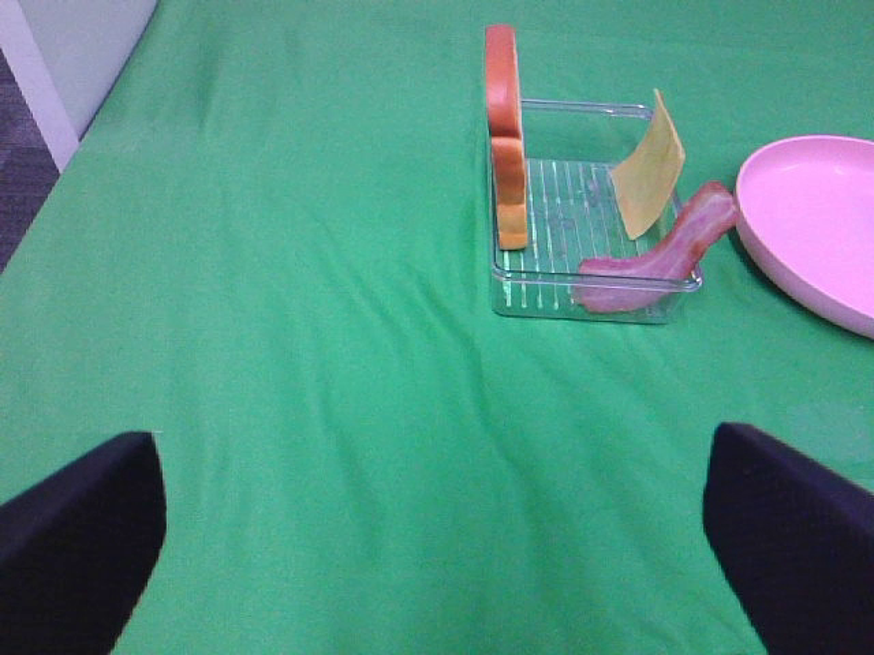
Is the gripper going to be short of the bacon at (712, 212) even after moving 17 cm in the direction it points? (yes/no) yes
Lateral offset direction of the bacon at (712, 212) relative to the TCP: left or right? right
